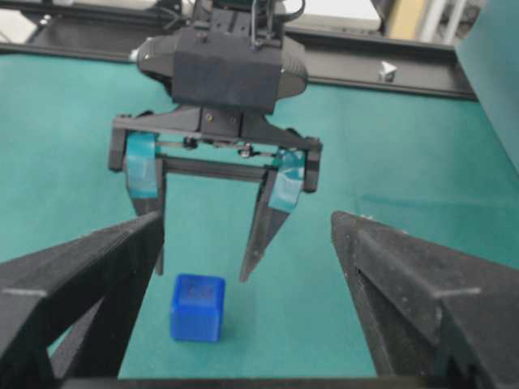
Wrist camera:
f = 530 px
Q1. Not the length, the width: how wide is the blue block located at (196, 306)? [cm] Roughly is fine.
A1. 4 centimeters

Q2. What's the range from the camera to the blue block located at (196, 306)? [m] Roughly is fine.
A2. 0.39 meters

